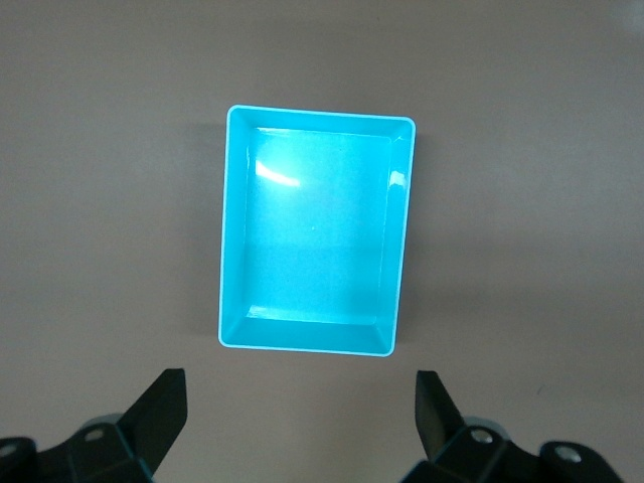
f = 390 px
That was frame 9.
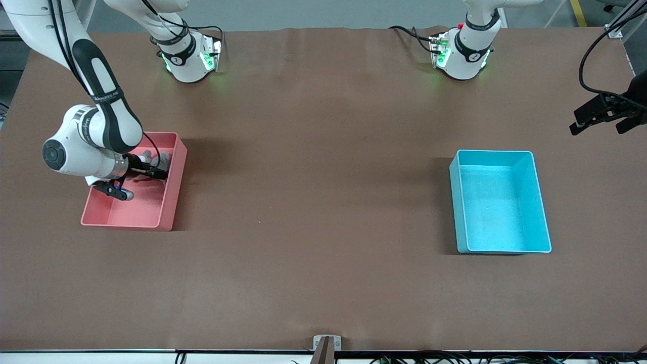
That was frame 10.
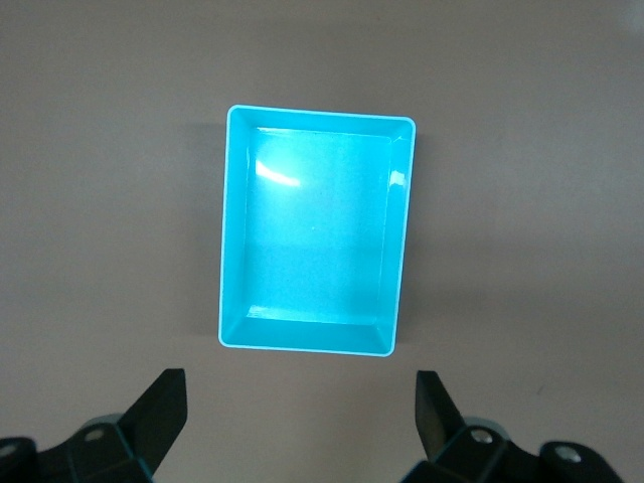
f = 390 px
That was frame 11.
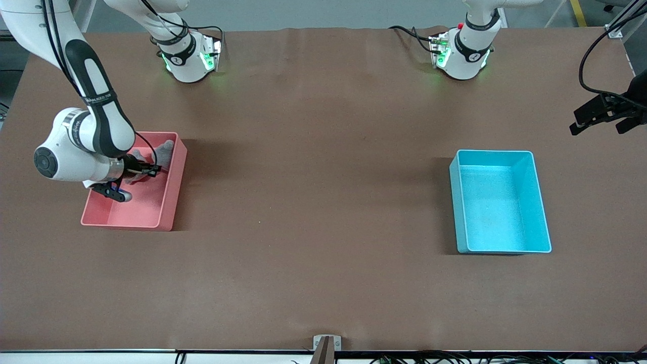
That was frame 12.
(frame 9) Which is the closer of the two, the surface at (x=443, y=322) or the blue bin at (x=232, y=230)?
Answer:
The blue bin at (x=232, y=230) sits closer.
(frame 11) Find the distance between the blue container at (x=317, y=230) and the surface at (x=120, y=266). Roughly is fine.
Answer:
Estimated: 318 millimeters.
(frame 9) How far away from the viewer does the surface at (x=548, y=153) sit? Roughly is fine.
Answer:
Its depth is about 607 millimeters.
